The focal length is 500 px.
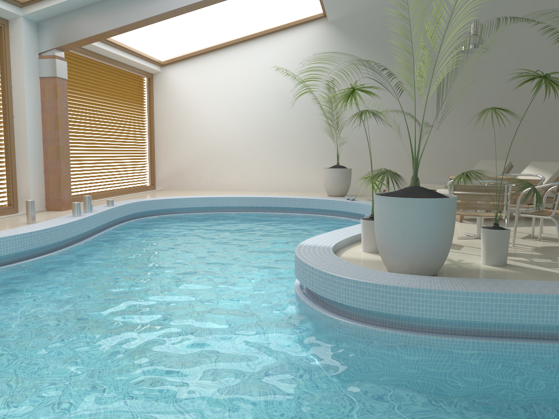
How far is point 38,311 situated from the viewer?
3912 mm

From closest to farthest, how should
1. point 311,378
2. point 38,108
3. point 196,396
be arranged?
point 196,396, point 311,378, point 38,108

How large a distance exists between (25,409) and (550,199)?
7.38 metres

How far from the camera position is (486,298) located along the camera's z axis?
3297 mm

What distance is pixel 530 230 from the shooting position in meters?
6.46

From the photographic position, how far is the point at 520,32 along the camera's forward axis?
11.4 metres

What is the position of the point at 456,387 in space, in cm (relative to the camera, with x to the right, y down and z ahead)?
(95, 95, 267)

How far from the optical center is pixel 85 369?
2.86 meters

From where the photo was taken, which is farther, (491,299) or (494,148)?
(494,148)

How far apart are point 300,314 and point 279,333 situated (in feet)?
1.43

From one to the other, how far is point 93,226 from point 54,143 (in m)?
1.89

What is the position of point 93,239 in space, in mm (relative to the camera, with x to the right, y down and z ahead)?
(-2655, 430, 7126)

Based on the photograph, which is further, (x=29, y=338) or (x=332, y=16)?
(x=332, y=16)

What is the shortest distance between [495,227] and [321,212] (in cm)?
576

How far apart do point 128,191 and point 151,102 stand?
2642 millimetres

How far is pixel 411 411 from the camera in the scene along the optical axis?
2418 mm

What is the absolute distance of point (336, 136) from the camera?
1120 centimetres

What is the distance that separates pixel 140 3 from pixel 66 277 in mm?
4748

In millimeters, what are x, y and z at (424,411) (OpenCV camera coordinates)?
(698, 976, 2418)

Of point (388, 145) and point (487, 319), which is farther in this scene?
point (388, 145)

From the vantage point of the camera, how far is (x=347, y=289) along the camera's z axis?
366 centimetres

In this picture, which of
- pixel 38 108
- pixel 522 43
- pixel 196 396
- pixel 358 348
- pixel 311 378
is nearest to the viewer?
pixel 196 396

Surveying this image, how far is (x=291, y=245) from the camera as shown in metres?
6.72
